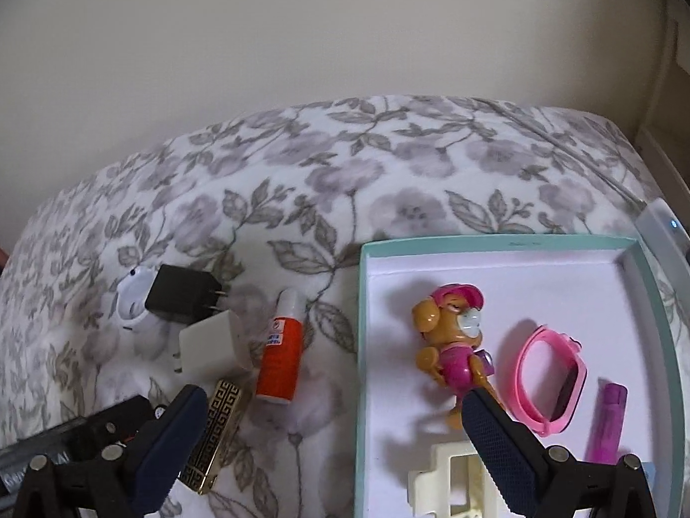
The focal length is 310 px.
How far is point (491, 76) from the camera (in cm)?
28.3
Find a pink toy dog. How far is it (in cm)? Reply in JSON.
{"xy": [452, 345], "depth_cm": 14.7}
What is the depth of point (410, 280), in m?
0.205
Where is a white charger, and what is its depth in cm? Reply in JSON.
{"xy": [209, 347], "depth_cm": 18.6}
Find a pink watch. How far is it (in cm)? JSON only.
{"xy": [551, 380], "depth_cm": 15.4}
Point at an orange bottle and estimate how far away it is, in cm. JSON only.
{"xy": [279, 347], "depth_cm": 18.4}
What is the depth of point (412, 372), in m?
0.178
